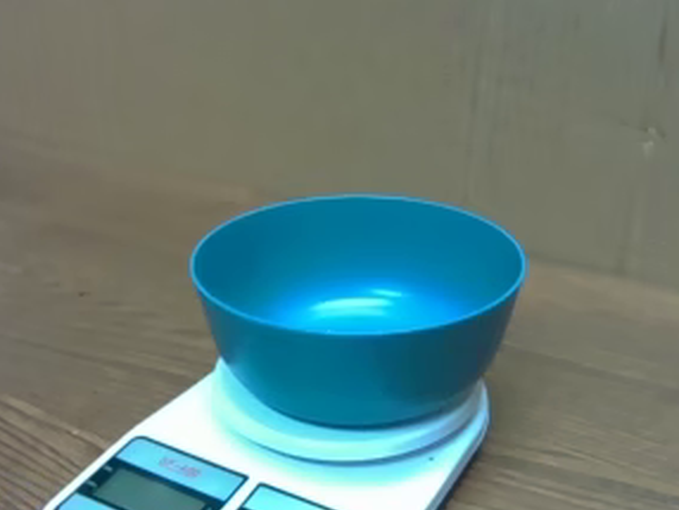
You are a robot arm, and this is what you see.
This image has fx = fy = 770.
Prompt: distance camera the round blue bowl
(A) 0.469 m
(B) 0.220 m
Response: (A)

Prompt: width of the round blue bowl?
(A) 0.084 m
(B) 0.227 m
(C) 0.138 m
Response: (C)

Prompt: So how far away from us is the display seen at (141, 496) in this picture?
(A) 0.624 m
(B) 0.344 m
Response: (B)

